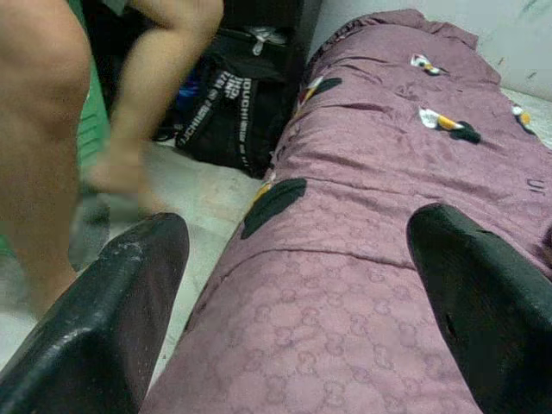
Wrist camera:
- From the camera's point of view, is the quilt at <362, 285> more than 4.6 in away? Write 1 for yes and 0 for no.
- 1
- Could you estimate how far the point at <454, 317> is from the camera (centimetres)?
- about 8.1 cm
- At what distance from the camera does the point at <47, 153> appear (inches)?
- about 18.8 in
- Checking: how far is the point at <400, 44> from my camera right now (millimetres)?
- about 1088 mm
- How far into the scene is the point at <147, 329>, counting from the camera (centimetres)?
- about 7.3 cm
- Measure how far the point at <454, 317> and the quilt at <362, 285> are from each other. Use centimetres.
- about 20.5 cm
